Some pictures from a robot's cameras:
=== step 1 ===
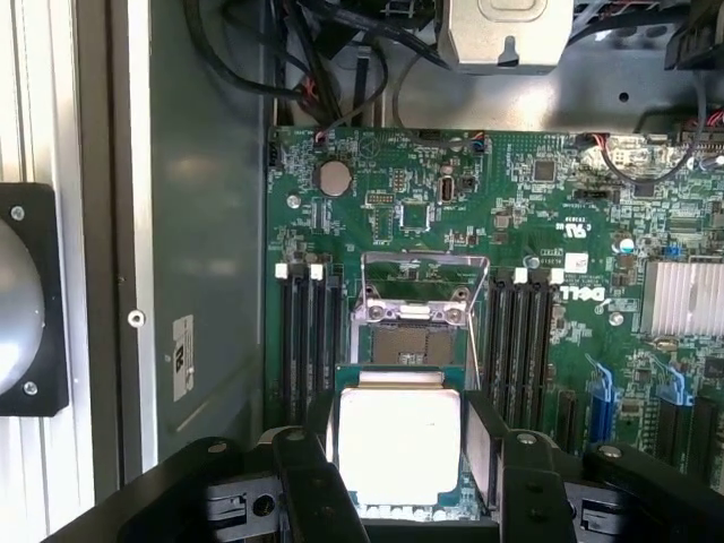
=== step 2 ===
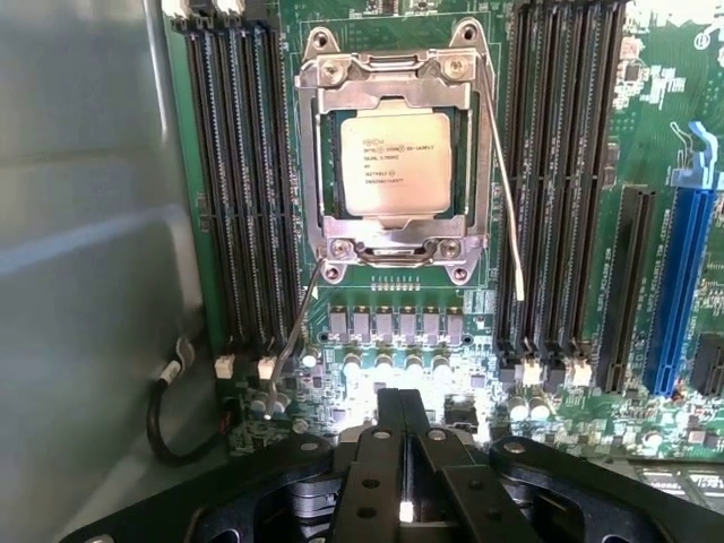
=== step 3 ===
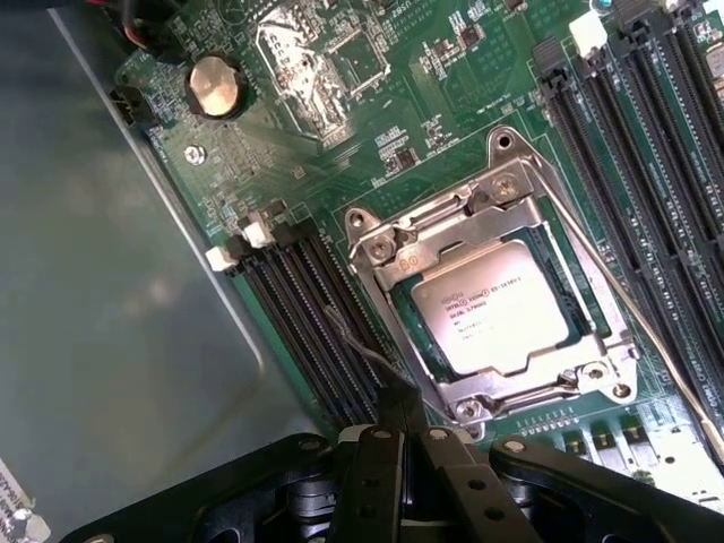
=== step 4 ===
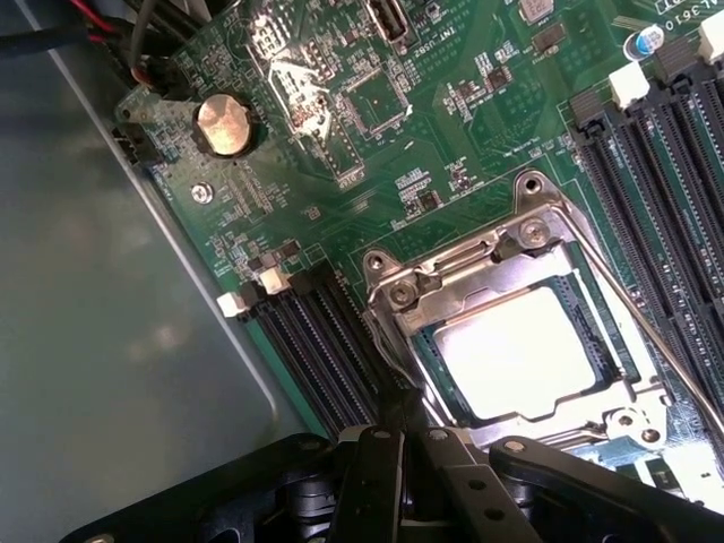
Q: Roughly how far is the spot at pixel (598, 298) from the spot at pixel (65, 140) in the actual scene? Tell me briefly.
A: I'd say 17.9 centimetres.
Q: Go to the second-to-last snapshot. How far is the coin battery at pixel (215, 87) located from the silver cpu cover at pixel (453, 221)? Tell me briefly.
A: The distance is about 9.6 centimetres.
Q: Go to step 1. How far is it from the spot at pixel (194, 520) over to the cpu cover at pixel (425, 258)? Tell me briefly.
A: Approximately 19.8 centimetres.
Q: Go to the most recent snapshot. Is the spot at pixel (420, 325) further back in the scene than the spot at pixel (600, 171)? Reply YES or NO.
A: YES
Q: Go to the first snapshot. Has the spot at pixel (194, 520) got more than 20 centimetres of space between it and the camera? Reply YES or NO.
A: NO
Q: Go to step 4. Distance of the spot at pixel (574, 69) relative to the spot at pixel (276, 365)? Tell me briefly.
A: Roughly 14.3 centimetres in a straight line.
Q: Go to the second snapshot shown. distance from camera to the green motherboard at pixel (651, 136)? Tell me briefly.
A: Roughly 16.9 centimetres.
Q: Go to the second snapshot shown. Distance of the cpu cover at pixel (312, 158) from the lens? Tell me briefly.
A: I'd say 18.3 centimetres.
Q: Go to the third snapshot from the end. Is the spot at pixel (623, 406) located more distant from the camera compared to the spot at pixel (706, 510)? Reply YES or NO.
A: YES
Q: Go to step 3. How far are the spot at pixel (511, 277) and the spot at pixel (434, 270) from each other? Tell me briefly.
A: Looks like 2.5 centimetres.
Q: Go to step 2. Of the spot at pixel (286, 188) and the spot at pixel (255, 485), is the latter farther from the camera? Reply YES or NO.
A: NO
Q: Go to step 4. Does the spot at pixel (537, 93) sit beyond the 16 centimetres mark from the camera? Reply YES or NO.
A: NO
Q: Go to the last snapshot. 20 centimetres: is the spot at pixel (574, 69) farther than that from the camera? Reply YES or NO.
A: NO
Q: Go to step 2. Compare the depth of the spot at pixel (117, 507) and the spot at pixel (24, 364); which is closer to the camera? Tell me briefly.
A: Closer: the spot at pixel (24, 364)
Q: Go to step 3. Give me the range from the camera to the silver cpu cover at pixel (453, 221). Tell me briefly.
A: Roughly 14.6 centimetres.
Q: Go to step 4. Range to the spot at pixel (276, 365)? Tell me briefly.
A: 17.9 centimetres from the camera.
